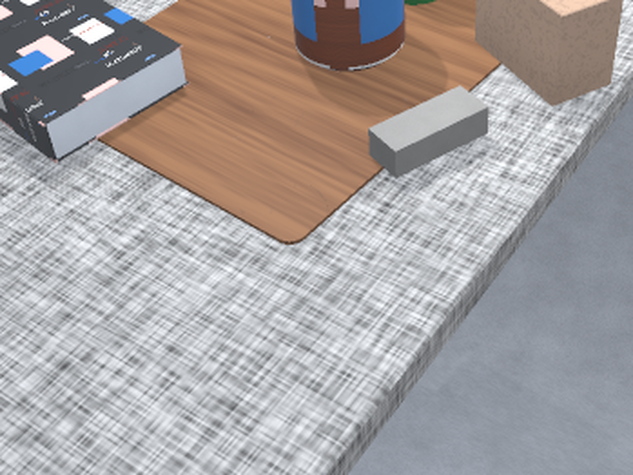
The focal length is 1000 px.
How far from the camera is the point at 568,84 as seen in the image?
67.4 centimetres

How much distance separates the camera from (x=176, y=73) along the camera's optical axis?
72.0 centimetres

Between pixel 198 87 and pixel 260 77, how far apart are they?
0.05 m

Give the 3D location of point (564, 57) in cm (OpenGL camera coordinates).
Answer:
(16.3, 11.8, -65.6)

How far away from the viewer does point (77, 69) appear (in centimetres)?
69.6

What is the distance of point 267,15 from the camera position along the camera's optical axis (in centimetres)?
79.1

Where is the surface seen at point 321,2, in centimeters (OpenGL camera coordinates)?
(0.4, 16.2, -68.5)

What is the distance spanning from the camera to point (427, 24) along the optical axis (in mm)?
765

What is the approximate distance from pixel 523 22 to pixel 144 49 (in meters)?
0.27

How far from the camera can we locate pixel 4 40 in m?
0.73

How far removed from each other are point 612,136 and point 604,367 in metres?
0.52

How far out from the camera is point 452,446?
1370 mm

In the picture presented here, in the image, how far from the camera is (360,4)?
26.88 inches

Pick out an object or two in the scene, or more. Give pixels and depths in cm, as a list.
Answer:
- box (546,19): 64.7 cm
- book (55,62): 70.4 cm
- block (428,131): 63.8 cm
